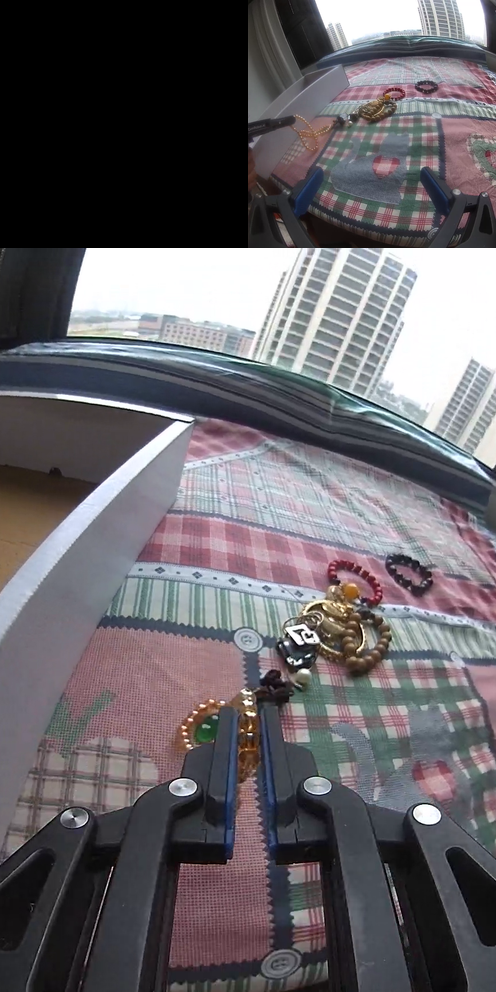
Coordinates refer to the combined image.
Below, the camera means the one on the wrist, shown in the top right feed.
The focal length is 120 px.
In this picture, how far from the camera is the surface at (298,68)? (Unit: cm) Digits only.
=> 76.6
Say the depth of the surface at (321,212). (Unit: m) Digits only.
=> 0.145
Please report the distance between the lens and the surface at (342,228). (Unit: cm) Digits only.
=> 12.8
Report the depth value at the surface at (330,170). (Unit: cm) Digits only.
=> 20.1
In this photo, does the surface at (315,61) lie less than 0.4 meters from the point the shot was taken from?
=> No.
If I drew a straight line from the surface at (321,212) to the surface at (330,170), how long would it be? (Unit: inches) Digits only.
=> 3.3
